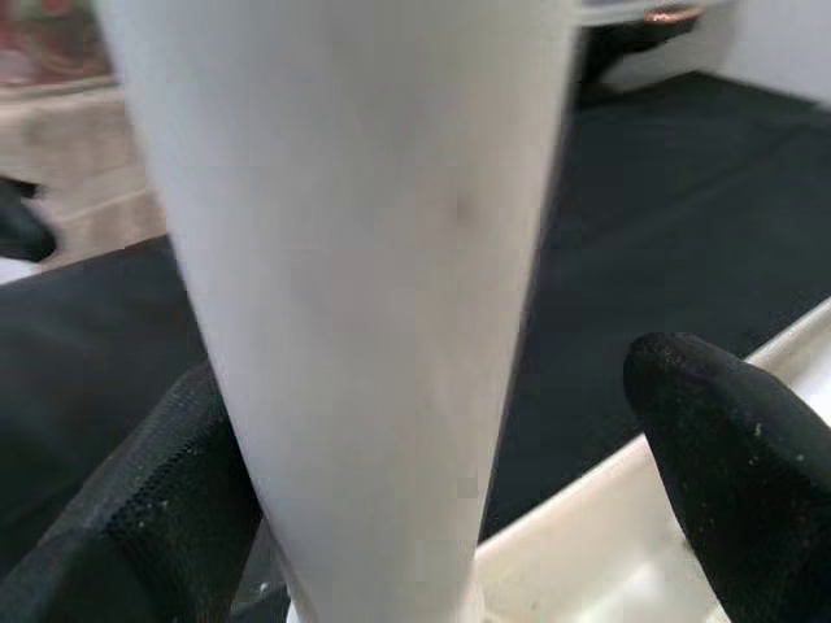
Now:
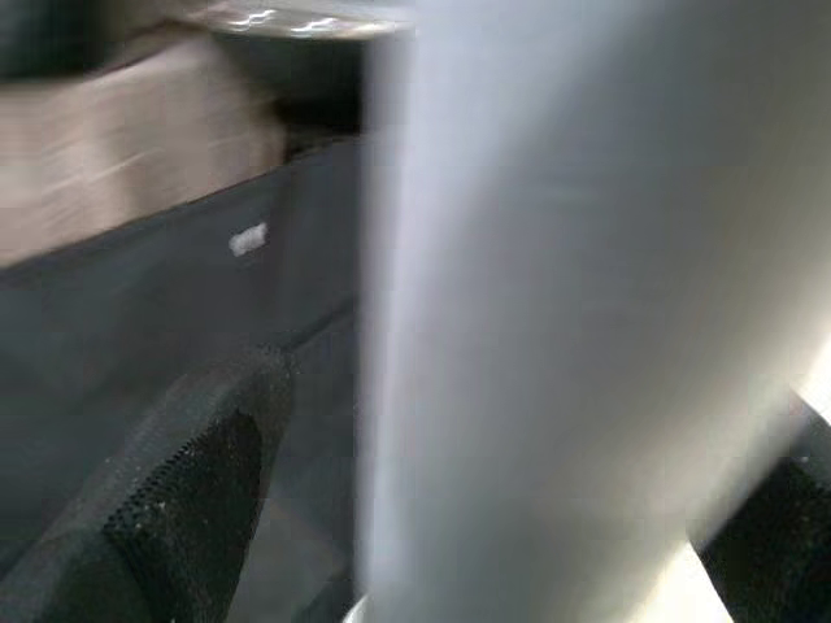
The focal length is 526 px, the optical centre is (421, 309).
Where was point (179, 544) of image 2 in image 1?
on the gripper
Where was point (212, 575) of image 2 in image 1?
on the gripper
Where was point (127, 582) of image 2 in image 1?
on the gripper
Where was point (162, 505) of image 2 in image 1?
on the gripper
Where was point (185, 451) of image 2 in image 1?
on the gripper
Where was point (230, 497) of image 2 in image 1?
on the gripper
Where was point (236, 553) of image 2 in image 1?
on the gripper
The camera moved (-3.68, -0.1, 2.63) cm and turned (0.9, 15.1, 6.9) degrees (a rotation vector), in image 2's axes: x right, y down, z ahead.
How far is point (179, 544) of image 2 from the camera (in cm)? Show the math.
In image 1: it moves with the camera, so can't triangulate
Depth ~ 6.1 cm
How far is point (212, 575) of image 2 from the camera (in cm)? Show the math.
In image 1: it moves with the camera, so can't triangulate
Depth ~ 6.5 cm
